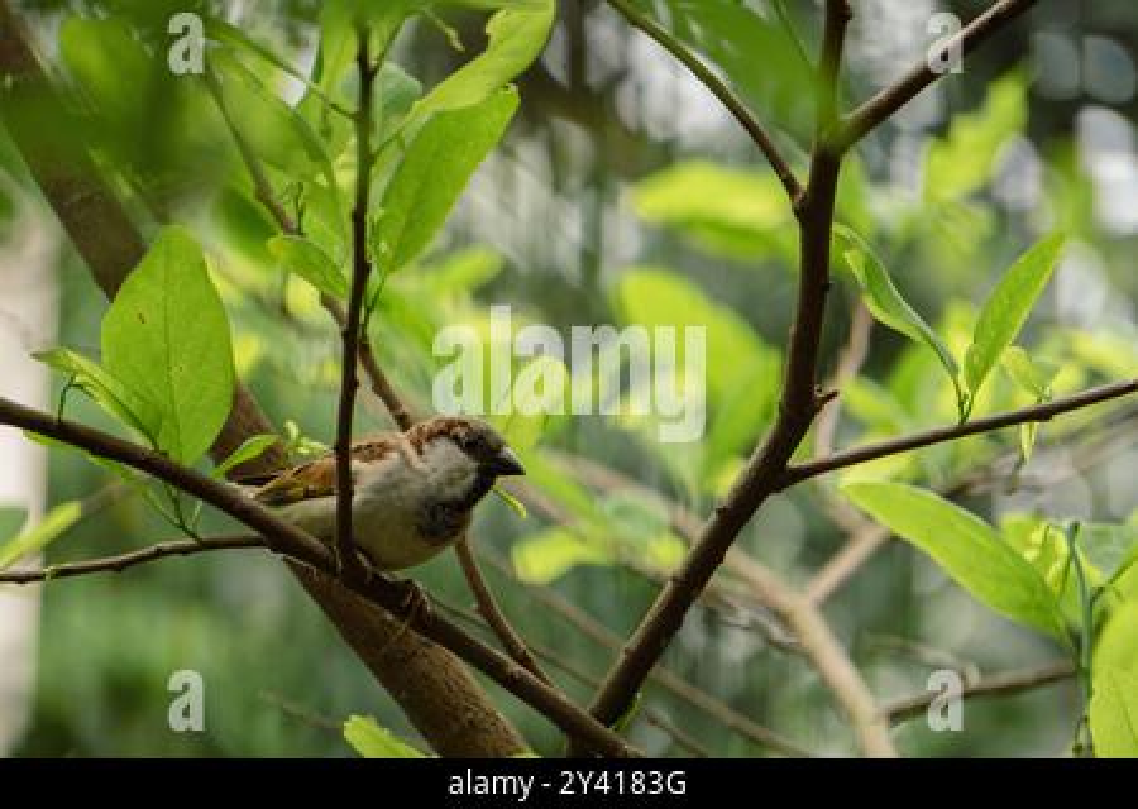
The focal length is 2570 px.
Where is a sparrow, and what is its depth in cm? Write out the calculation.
Location: (398, 489)
Edge pixels: (261, 504), (519, 461)
Size in the image = sqrt((519 - 261)**2 + (504 - 461)**2) = 262 px
Actual size ~ 11.2 cm
Distance = focal length * actual size / size in the image = 2570 * 11.2 / 262 = 109.9 cm
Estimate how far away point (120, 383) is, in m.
0.89
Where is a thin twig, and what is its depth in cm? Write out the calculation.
Location: (352, 307)
Edge pixels: (342, 565), (367, 34)
Size in the image = sqrt((367 - 342)**2 + (565 - 34)**2) = 532 px
Actual size ~ 16.9 cm
Distance = focal length * actual size / size in the image = 2570 * 16.9 / 532 = 81.6 cm
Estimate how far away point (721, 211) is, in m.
1.36
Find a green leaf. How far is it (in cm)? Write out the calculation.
Location: (173, 345)
Edge pixels: (160, 233), (190, 461)
Size in the image = sqrt((190 - 160)**2 + (461 - 233)**2) = 230 px
Actual size ~ 8.0 cm
Distance = focal length * actual size / size in the image = 2570 * 8.0 / 230 = 89.4 cm
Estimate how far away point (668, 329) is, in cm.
131.6
